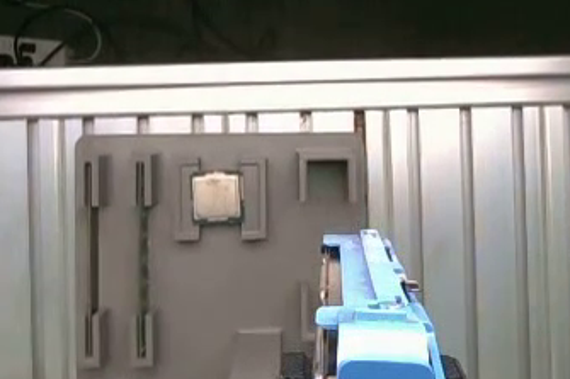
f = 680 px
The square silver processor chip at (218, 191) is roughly 3.3 centimetres across.
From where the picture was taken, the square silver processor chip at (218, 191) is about 47.3 centimetres away.
